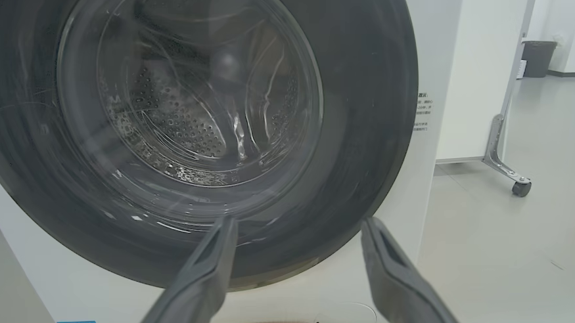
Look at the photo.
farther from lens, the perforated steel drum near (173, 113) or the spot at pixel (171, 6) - the perforated steel drum near (173, 113)
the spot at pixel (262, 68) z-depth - 39.4 centimetres
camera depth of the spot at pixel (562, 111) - 185.7 centimetres
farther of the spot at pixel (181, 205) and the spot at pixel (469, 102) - the spot at pixel (469, 102)
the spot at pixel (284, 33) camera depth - 34.8 centimetres
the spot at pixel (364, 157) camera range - 36.3 centimetres
